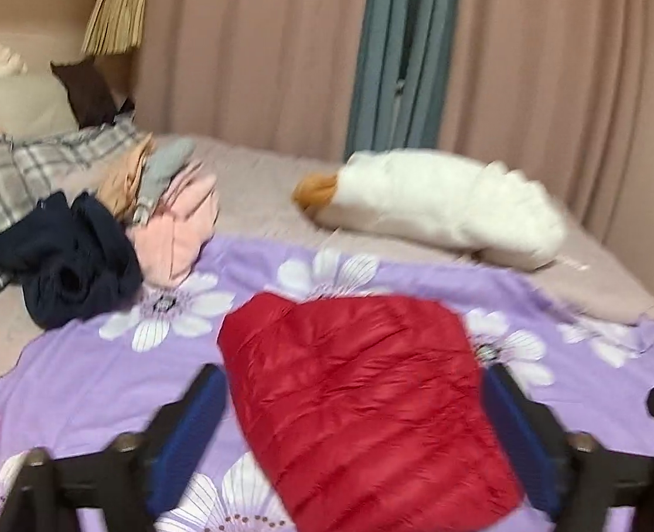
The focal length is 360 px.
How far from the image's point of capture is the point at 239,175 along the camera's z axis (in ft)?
3.205

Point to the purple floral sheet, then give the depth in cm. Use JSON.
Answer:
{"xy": [80, 387], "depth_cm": 35.7}

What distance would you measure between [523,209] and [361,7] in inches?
39.63

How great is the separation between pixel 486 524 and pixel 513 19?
1.535 meters

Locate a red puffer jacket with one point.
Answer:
(370, 415)

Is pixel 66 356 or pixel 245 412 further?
pixel 66 356

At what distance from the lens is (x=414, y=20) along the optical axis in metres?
1.101

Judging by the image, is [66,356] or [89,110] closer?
[66,356]

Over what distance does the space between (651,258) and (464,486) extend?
1.329 metres

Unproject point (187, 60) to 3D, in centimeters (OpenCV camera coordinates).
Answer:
(-60.9, -86.5, 126.5)

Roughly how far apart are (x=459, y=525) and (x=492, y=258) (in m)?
0.560

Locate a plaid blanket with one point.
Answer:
(5, 180)

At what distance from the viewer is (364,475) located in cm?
24.3

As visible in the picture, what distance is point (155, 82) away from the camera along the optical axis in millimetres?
1310

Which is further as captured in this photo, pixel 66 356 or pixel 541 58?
pixel 541 58

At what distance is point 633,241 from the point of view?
1.062 meters

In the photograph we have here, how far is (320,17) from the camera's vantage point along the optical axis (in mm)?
1152

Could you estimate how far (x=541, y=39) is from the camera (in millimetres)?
1026

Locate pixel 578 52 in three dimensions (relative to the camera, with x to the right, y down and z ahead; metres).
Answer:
(1.002, -0.892, 1.013)

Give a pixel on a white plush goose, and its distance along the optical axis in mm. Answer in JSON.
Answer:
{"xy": [444, 203], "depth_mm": 690}

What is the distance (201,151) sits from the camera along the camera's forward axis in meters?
1.172
